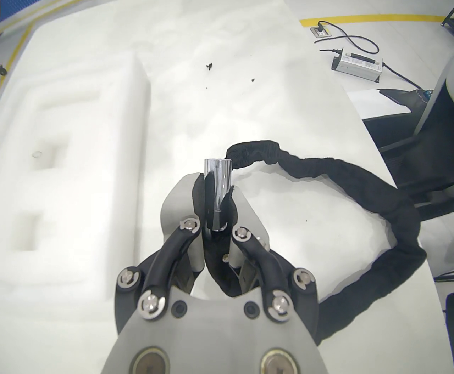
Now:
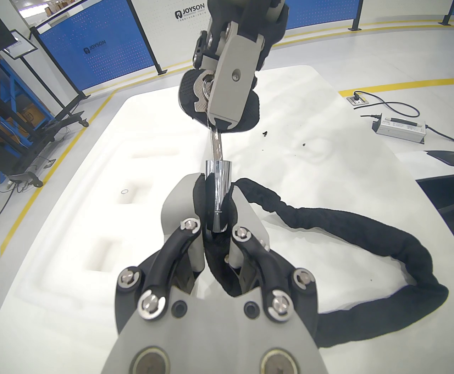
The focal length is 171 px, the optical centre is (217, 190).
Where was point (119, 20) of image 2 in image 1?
out of view
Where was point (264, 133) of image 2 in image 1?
[209, 65]
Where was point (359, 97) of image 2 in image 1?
[323, 29]
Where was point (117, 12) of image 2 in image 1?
out of view
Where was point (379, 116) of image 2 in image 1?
[340, 51]
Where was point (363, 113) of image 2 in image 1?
[325, 47]
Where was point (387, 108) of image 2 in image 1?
[349, 43]
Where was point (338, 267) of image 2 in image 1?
[277, 211]
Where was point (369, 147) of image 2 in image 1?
[320, 82]
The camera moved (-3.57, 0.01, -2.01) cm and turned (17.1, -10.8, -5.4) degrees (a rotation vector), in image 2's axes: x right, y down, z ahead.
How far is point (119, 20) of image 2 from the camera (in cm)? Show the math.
Same point in image 1: out of view, so can't triangulate
Depth ≈ 212.5 cm
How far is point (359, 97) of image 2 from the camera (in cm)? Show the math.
Same point in image 1: (323, 29)
Lens distortion: too large to triangulate
Depth ≈ 128.2 cm
